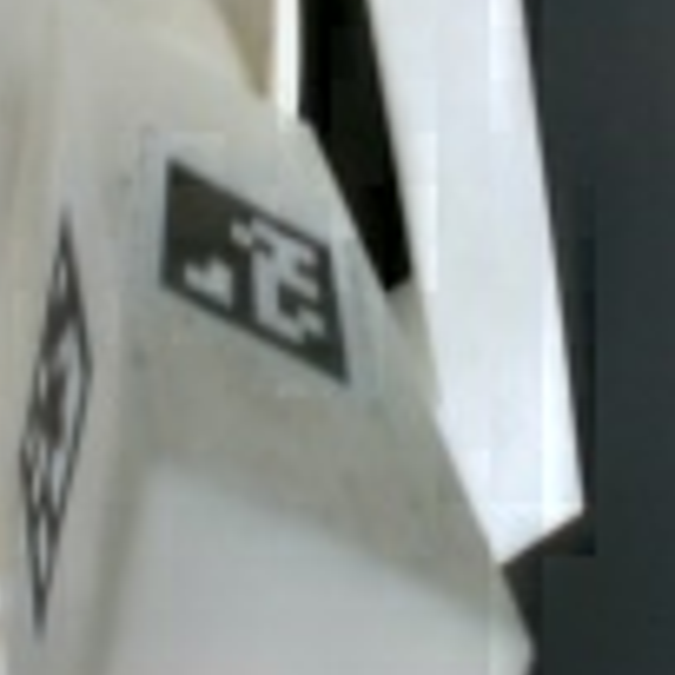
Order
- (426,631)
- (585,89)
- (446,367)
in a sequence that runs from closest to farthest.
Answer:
1. (426,631)
2. (446,367)
3. (585,89)

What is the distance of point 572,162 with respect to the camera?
184 millimetres

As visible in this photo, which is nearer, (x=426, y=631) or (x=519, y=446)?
(x=426, y=631)

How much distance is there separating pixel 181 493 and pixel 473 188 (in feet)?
0.261

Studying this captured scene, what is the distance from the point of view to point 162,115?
122 mm

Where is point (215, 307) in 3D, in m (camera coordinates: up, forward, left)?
(0.002, 0.100, 0.012)

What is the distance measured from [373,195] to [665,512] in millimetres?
71

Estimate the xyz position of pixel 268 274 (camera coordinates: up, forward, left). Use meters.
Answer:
(0.004, 0.109, 0.007)

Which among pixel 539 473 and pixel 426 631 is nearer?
pixel 426 631

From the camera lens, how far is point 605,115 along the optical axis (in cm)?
18.2

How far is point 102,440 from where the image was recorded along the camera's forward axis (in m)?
0.091

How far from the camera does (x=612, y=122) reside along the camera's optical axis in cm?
18.3

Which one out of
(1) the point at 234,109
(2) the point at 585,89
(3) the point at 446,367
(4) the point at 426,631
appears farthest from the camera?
(2) the point at 585,89

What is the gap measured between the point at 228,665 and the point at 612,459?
0.424ft

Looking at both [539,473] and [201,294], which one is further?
[539,473]

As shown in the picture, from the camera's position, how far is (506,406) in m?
0.162

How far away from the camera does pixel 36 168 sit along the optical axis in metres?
0.131

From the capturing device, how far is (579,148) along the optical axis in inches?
7.22

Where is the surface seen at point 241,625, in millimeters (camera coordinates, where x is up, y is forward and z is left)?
(-13, 85, 8)

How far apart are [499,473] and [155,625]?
0.090m

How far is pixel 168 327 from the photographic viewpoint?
9.4 cm
